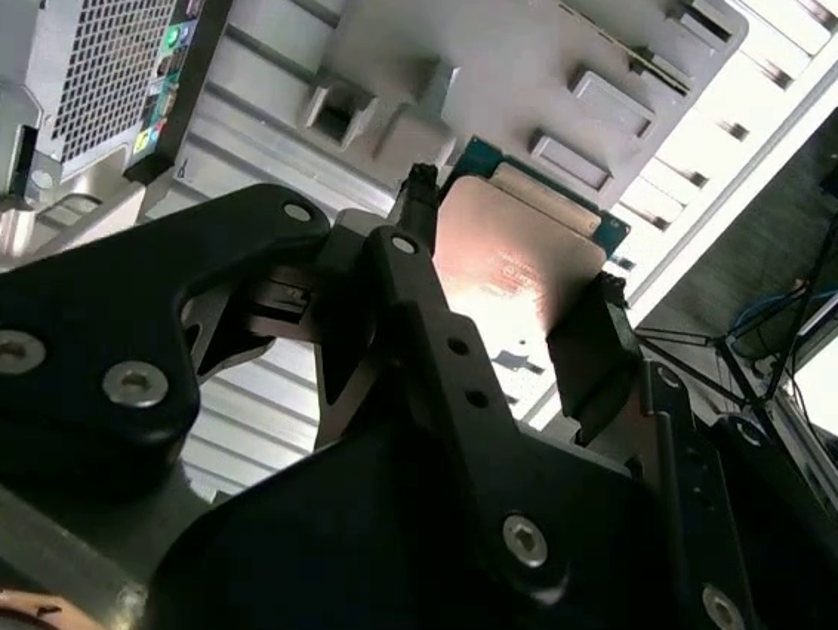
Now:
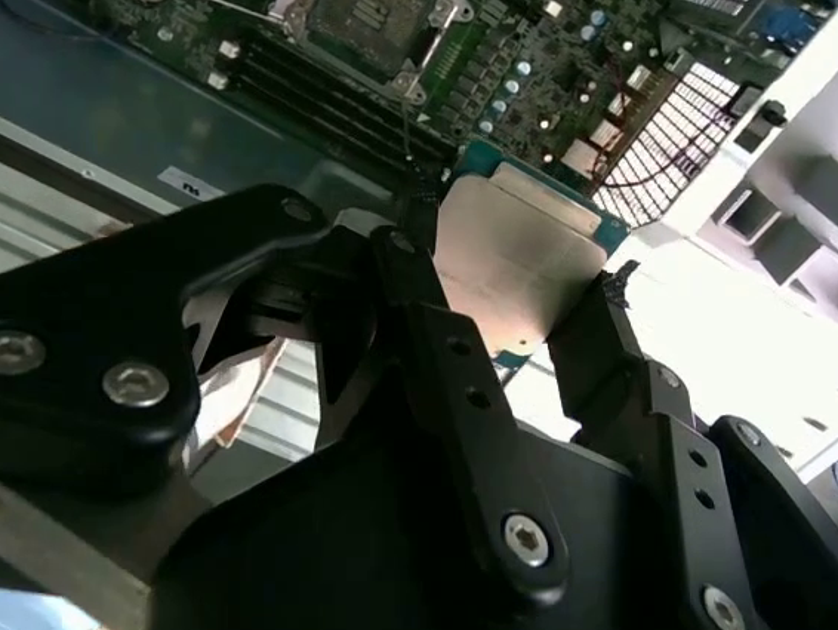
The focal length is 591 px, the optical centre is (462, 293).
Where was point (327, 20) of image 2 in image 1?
out of view
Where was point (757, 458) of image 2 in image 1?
on the gripper
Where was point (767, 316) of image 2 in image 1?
hidden
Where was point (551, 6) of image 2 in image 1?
out of view
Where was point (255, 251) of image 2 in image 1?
on the gripper
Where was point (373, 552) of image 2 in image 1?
on the gripper
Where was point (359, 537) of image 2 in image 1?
on the gripper
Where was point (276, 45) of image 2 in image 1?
out of view
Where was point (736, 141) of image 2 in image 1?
out of view
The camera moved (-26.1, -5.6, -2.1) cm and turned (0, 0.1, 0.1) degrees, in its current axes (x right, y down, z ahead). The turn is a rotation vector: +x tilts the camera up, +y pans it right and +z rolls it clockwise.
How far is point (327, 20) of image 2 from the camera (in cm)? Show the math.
Same point in image 1: out of view, so can't triangulate
Depth ≈ 33.7 cm
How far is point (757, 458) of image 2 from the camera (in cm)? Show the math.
Same point in image 1: it moves with the camera, so can't triangulate
Depth ≈ 10.3 cm
